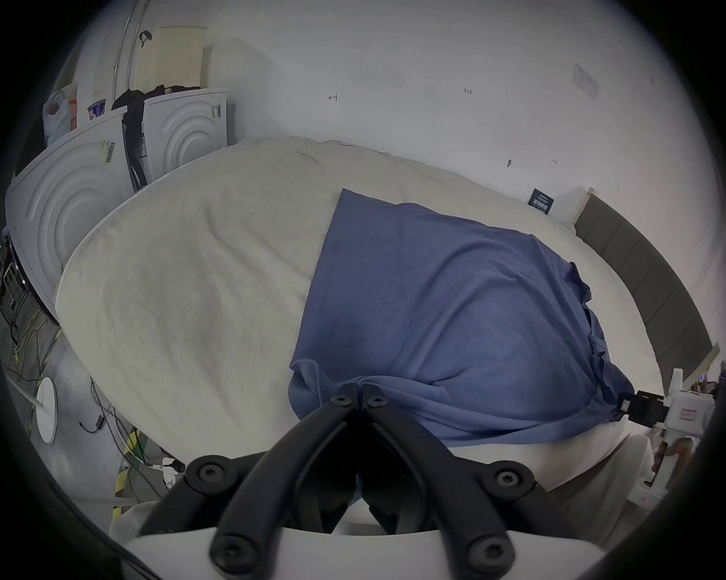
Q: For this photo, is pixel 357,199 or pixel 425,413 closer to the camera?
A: pixel 425,413
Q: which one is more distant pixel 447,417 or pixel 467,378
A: pixel 467,378
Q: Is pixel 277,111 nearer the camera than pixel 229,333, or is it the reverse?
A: pixel 229,333
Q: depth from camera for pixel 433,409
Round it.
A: 15 cm
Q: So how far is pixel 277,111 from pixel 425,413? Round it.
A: 142 cm
